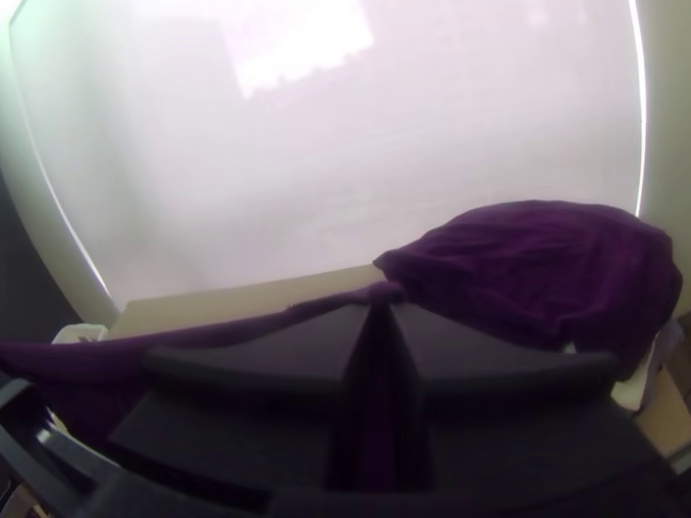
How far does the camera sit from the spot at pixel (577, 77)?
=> 18.9 in.
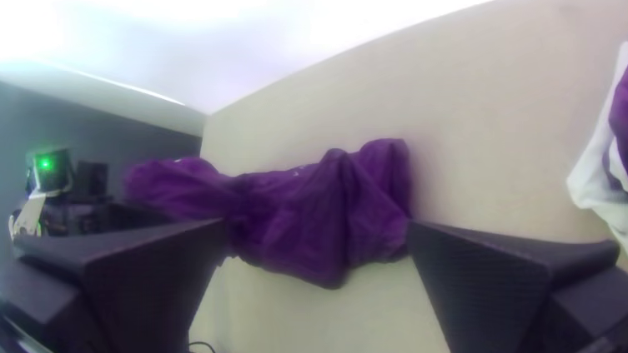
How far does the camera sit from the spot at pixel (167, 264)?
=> 2.7 in.
